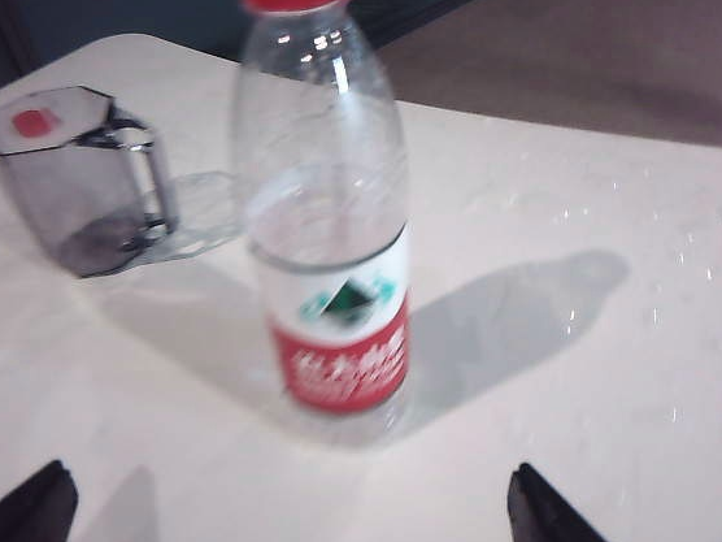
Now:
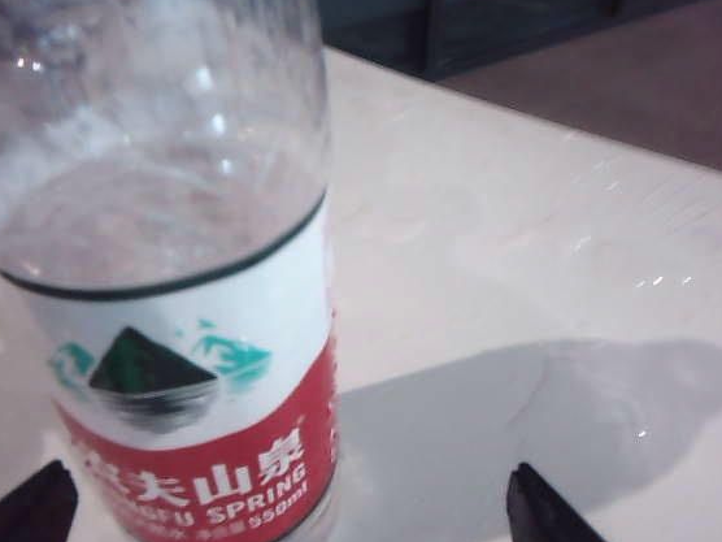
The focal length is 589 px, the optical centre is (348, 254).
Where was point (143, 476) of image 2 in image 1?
[337, 361]
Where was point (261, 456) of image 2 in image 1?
[388, 342]
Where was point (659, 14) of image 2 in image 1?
out of view
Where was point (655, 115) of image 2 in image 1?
[543, 64]
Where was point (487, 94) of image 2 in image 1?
[393, 66]
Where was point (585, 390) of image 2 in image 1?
[533, 293]
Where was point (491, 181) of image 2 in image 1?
[442, 164]
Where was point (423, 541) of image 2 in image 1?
[459, 393]
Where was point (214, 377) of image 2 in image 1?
[375, 301]
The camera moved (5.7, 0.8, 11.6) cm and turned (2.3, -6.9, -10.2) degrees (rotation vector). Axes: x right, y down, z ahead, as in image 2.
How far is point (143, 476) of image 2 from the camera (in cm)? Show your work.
Same point in image 1: (337, 361)
Lens distortion: small
Without the rotation = (337, 361) rotated by (-2.3, 6.9, 10.2) degrees = (387, 389)
Parallax in x = 387 - 143 = 244 px
Pixels from centre = 387 - 348 = 39 px
Depth = (focal length * move right - pixels from centre * move ahead) / parallax = (589 * 5.7 - 39 * 11.6) / 244 = (3357.3 - 452.4) / 244 = 2904.9 / 244 = 11.9 cm
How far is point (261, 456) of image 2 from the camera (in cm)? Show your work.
Same point in image 1: (388, 342)
Lens distortion: small
Without the rotation = (388, 342) rotated by (-2.3, 6.9, 10.2) degrees = (442, 380)
Parallax in x = 442 - 261 = 181 px
Pixels from centre = 442 - 348 = 94 px
Depth = (focal length * move right - pixels from centre * move ahead) / parallax = (589 * 5.7 - 94 * 11.6) / 181 = (3357.3 - 1090.4) / 181 = 2266.9 / 181 = 12.5 cm
